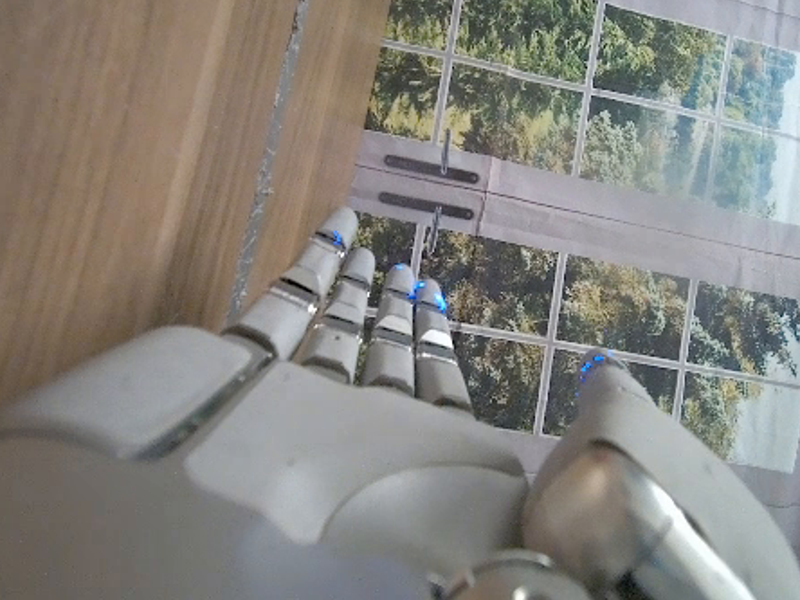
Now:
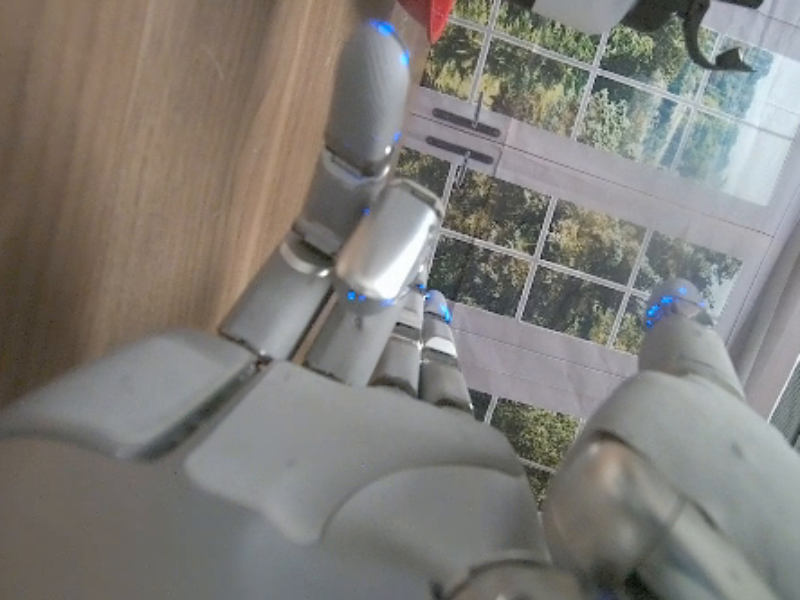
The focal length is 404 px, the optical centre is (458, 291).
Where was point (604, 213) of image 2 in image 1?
[631, 266]
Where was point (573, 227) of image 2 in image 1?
[594, 290]
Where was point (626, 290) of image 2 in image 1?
[679, 367]
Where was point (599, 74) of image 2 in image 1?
[594, 95]
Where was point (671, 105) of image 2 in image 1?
[689, 122]
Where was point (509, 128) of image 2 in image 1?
[490, 171]
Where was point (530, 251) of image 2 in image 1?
[541, 330]
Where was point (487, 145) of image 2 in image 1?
[463, 194]
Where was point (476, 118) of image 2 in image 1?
[444, 161]
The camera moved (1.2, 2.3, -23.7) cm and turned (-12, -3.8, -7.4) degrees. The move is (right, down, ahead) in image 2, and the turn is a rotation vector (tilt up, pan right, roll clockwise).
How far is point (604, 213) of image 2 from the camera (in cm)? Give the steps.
Same point in image 1: (631, 266)
Lens distortion: small
With the camera's turn undone = (631, 266) rotated by (12, 3.8, 7.4) degrees = (677, 203)
Parallax in x = 677 - 604 = 73 px
Pixels from centre = 677 - 458 = 219 px
Depth = (focal length * move right - pixels from centre * move ahead) / parallax = (404 * 1.2 - 219 * (-23.7)) / 73 = (484.8 - (-5190.3)) / 73 = 5675.1 / 73 = 77.7 cm
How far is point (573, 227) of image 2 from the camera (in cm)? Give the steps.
Same point in image 1: (594, 290)
Lens distortion: small
With the camera's turn undone = (594, 290) rotated by (12, 3.8, 7.4) degrees = (632, 224)
Parallax in x = 632 - 573 = 59 px
Pixels from centre = 632 - 458 = 174 px
Depth = (focal length * move right - pixels from centre * move ahead) / parallax = (404 * 1.2 - 174 * (-23.7)) / 59 = (484.8 - (-4123.8)) / 59 = 4608.6 / 59 = 78.1 cm
